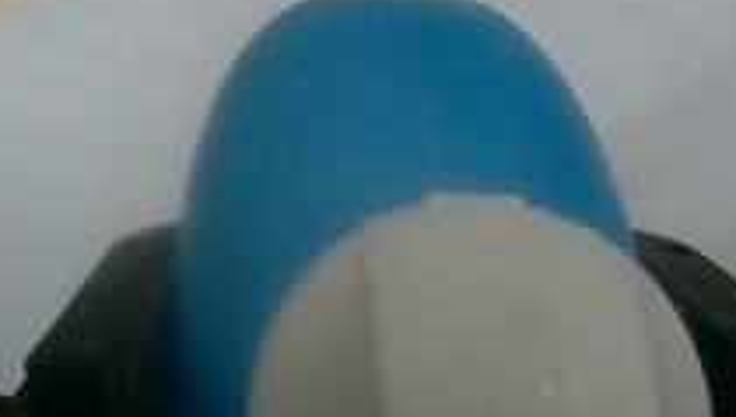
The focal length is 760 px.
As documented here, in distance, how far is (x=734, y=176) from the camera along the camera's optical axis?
1.471ft

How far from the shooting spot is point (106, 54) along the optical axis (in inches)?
17.46

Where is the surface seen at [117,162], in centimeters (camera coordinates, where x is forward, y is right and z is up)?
(43.6, -14.6, 2.6)

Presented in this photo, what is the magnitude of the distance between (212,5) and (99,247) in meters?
0.157

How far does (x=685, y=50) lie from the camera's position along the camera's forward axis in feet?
1.500

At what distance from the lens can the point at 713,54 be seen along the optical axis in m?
0.458

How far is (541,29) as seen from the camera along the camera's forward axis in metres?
0.456

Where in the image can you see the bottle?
(369,124)

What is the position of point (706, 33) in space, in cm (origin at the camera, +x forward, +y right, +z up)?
(45.9, 19.7, 10.2)

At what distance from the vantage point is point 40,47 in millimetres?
443

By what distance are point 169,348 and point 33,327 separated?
0.384 meters

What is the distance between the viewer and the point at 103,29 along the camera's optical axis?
44.5 cm

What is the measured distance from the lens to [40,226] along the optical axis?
0.430 metres

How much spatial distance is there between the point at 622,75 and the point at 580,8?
0.153 feet
